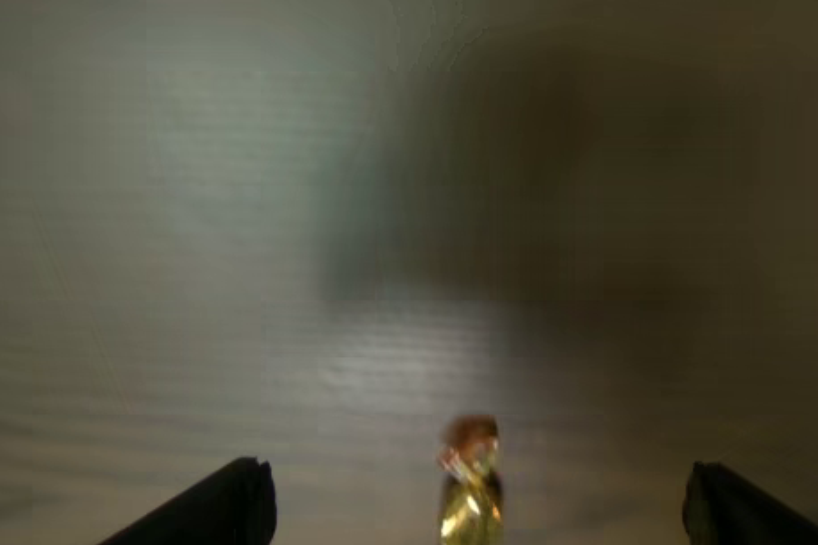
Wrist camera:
> Compute the depth of the single gold candy in camera coordinates. Use a full sentence.
From the viewpoint of this photo, the single gold candy is 25.6 cm away.
> how far sideways is the single gold candy from the tool tip
Use a full sentence.
The lateral offset of the single gold candy from the gripper fingertips is 1.5 cm to the left.
